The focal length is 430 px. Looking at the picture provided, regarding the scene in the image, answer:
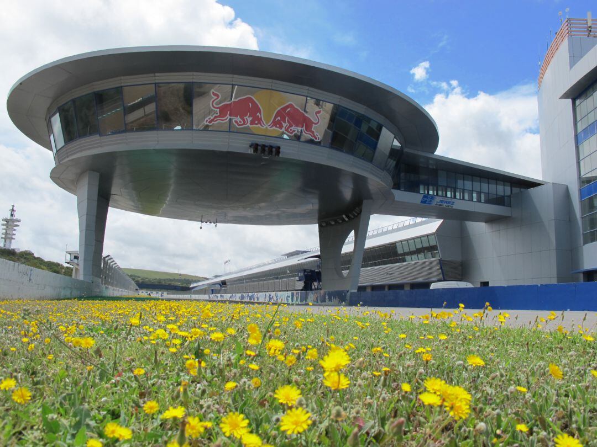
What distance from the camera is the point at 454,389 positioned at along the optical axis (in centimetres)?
185

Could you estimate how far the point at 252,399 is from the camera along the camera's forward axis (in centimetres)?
261

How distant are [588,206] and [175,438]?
50594mm

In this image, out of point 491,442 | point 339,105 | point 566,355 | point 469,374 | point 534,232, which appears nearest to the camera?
point 491,442

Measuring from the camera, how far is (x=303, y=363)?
12.5 ft

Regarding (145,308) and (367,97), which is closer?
(145,308)

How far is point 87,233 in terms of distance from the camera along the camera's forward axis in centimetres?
3494

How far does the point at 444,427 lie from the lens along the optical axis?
257cm

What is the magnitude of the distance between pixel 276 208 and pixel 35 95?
24.5 metres

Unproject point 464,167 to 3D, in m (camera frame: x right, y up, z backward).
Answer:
(18.63, 6.29, -47.84)

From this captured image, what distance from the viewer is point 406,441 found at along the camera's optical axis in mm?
2246

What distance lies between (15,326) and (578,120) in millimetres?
51369

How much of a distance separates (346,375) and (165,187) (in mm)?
37829

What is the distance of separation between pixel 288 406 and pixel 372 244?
7083 centimetres

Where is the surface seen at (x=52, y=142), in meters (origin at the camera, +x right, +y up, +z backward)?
(-19.90, 6.54, -34.47)

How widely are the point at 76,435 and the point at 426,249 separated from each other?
205ft

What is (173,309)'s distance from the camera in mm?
8758

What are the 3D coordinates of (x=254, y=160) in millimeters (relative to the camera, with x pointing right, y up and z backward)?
(-3126, 4502, -30344)

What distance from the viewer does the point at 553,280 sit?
45500 millimetres

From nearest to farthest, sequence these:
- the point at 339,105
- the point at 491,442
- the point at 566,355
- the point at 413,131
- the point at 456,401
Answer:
the point at 456,401 < the point at 491,442 < the point at 566,355 < the point at 339,105 < the point at 413,131

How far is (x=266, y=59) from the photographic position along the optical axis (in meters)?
26.6

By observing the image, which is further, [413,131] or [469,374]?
[413,131]

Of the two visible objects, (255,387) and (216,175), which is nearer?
(255,387)
